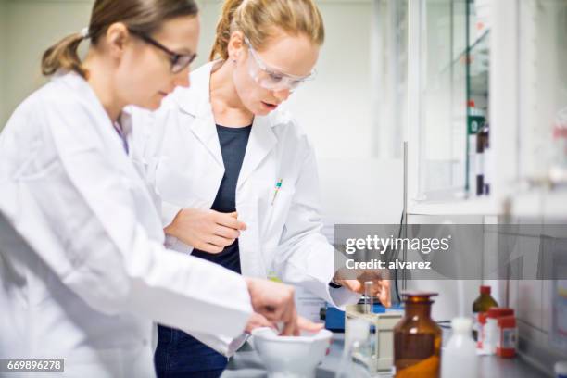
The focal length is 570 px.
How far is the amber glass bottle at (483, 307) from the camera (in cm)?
144.7
